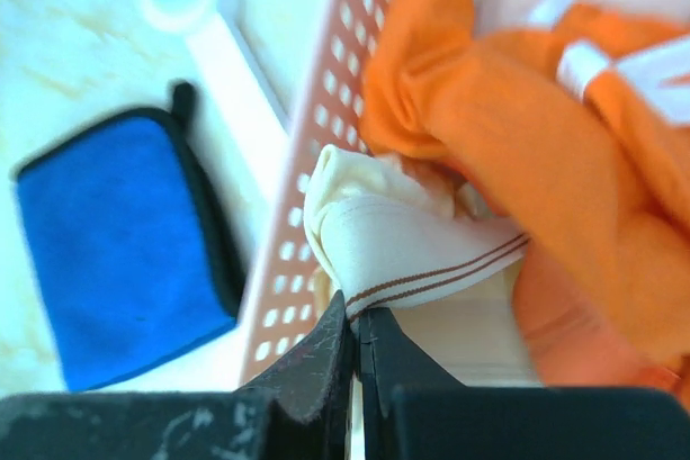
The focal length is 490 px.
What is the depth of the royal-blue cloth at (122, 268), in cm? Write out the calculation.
Actual size ~ 15.5 cm
Endpoints: (79, 137), (155, 365)
Apparent size = sqrt((155 - 79)**2 + (365 - 137)**2) = 240 px
Depth = focal length * actual size / apparent size = 490 * 15.5 / 240 = 31.6 cm
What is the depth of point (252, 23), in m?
0.300
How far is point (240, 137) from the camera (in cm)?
27.7
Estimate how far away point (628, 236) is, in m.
0.180
